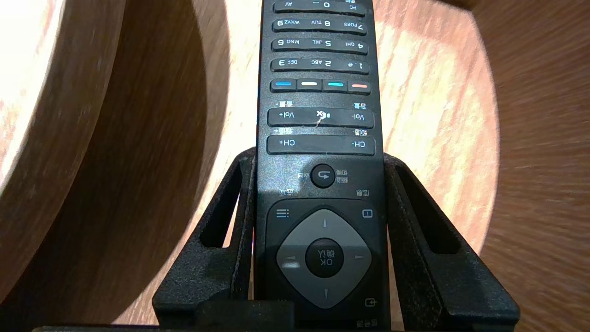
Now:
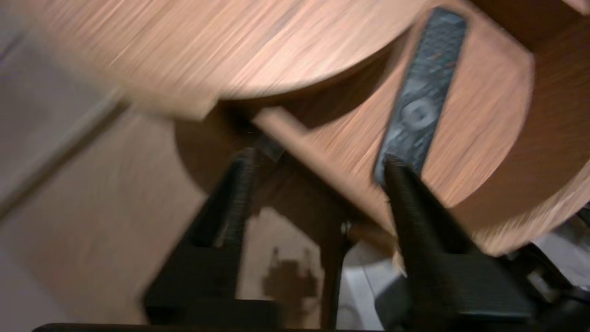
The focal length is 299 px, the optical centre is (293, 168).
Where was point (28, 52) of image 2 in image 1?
out of view
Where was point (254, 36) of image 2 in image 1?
out of view
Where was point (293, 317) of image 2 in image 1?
out of view
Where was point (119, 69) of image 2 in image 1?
out of view
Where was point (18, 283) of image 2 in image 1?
out of view
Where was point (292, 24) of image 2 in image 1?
out of view
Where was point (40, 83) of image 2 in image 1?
out of view
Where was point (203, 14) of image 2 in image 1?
out of view
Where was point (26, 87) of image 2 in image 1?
out of view
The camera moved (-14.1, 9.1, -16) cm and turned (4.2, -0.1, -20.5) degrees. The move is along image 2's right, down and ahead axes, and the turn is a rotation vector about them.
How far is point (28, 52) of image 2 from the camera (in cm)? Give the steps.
Match in image 1: out of view, so can't triangulate
Depth by eye ≈ 53.5 cm
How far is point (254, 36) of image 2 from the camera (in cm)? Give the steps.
Match in image 1: out of view, so can't triangulate
Depth by eye ≈ 24.5 cm
